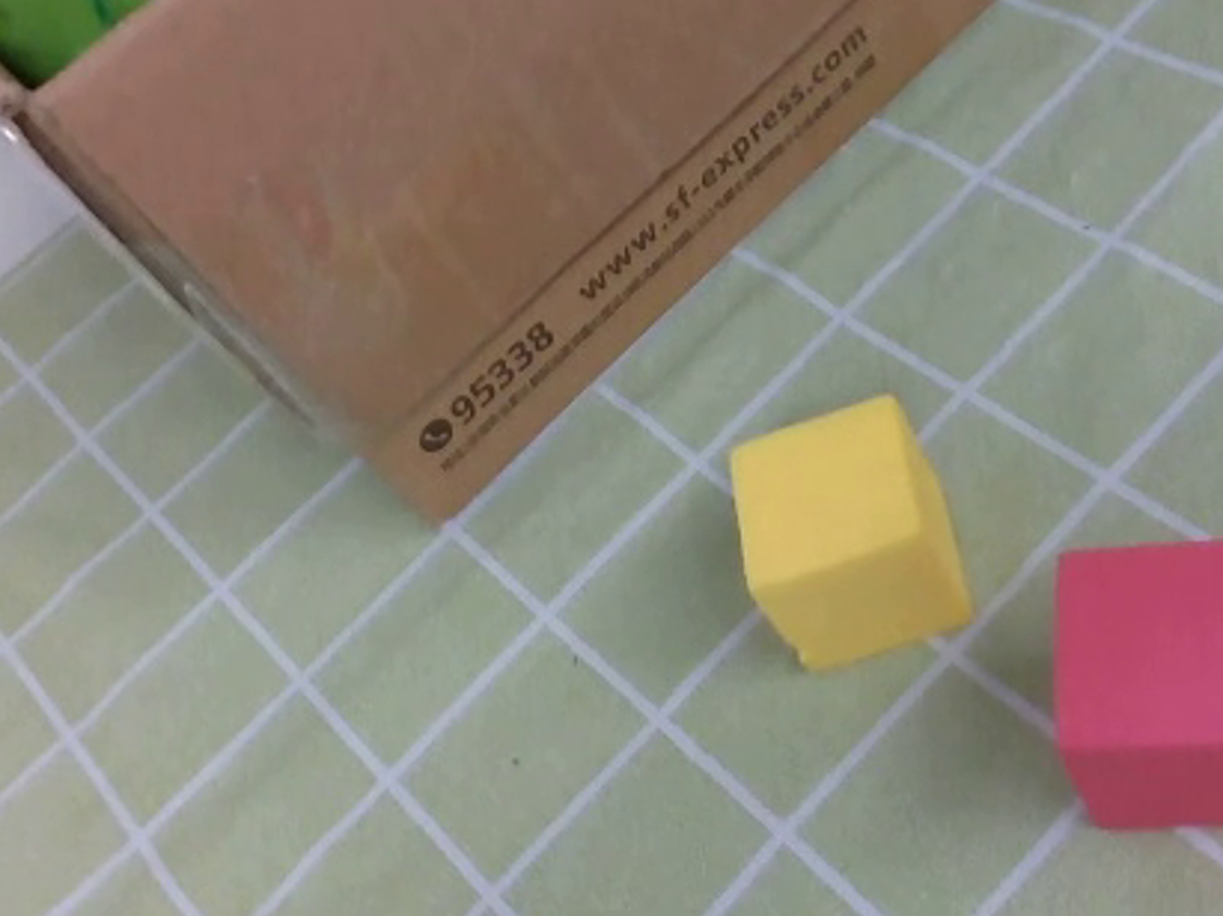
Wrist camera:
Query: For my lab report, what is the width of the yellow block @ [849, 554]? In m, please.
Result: About 0.043 metres
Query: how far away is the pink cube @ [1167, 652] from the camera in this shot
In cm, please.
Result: About 29.6 centimetres
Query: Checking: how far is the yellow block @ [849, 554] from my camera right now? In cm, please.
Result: About 33.4 centimetres
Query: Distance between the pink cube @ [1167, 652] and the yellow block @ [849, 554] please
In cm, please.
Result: About 6.3 centimetres
